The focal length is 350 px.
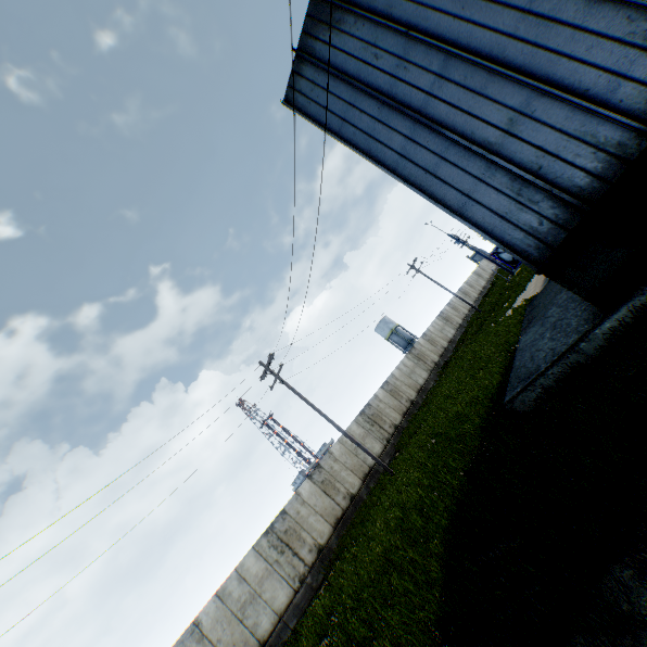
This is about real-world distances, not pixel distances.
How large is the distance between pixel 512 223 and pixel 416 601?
8145 mm

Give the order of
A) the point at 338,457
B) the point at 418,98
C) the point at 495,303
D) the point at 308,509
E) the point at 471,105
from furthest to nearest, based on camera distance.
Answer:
the point at 495,303
the point at 338,457
the point at 308,509
the point at 418,98
the point at 471,105

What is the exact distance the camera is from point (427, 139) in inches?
350

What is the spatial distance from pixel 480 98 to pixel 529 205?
2649 mm

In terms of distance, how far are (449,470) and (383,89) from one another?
10.7 m

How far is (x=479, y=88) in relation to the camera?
7.89 metres

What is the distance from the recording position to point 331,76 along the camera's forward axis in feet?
34.1

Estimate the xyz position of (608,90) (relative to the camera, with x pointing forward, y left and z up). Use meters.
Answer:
(6.50, -5.18, 4.22)

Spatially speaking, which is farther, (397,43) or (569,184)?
(397,43)

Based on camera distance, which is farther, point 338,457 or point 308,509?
point 338,457

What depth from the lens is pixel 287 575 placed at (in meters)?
16.4

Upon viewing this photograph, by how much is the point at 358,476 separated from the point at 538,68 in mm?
21136

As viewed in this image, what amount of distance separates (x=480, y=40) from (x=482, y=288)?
5326 cm

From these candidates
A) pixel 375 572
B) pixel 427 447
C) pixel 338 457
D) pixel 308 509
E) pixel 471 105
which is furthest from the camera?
pixel 338 457

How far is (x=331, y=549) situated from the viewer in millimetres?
18013

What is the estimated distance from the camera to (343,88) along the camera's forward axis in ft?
33.5

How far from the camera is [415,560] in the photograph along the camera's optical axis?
8.30 m

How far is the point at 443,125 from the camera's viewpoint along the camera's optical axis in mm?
8562

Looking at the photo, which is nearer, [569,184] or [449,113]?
[569,184]

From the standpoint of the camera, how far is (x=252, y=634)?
1434cm

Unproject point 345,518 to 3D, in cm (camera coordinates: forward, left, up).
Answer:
(1958, -127, -1118)

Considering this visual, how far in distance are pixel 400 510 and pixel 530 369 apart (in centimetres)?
688

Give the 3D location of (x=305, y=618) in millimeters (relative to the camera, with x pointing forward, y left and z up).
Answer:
(12160, 642, -10592)
